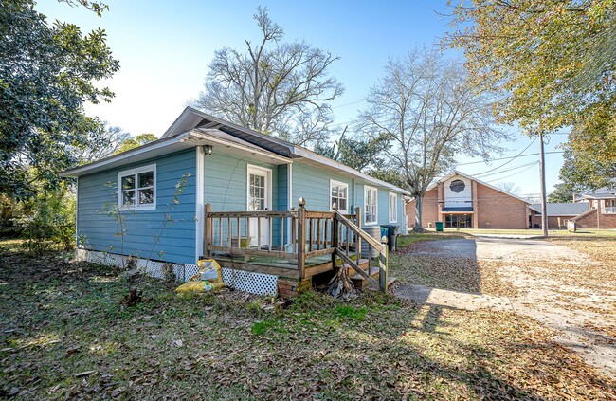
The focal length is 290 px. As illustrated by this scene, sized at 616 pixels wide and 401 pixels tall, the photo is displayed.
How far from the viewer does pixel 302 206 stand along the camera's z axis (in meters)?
4.81

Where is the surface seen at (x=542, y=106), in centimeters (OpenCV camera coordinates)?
(581, -232, 714)

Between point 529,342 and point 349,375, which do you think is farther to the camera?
point 529,342

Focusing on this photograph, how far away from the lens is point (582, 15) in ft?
18.0

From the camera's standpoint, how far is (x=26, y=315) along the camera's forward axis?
14.3ft

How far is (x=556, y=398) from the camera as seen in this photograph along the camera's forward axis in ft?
7.63

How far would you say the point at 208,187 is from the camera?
6.17m

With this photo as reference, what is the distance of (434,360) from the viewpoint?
2.89 meters

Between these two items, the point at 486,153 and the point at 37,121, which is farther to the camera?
the point at 486,153

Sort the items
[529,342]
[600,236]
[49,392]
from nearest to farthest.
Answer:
1. [49,392]
2. [529,342]
3. [600,236]

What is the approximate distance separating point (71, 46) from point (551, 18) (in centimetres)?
1199

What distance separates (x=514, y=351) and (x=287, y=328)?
2.59 meters

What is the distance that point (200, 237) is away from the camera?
599 cm

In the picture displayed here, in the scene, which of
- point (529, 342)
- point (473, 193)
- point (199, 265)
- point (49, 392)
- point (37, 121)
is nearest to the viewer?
point (49, 392)

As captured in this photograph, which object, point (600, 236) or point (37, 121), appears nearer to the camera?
point (37, 121)

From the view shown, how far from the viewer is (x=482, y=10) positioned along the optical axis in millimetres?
6730

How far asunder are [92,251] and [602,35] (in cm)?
1332

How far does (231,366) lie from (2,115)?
7.78 metres

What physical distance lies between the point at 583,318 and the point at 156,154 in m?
8.43

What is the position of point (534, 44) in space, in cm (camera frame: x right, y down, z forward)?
(486, -336, 620)

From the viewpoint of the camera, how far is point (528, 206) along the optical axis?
1323 inches

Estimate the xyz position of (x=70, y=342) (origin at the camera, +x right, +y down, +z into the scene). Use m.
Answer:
(-2.81, 1.69, 3.42)

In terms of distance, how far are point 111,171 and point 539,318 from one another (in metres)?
10.4
